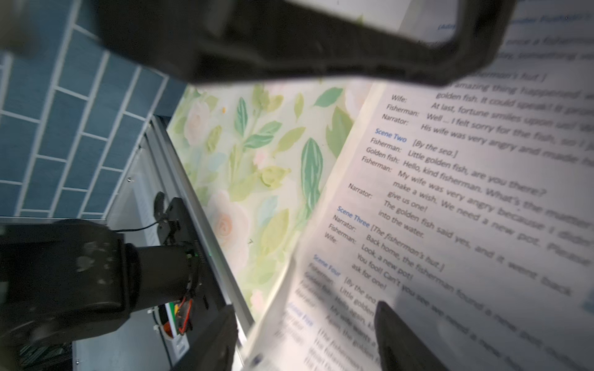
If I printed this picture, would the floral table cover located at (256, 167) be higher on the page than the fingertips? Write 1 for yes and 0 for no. 1
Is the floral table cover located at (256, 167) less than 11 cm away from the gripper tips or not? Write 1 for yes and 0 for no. 0
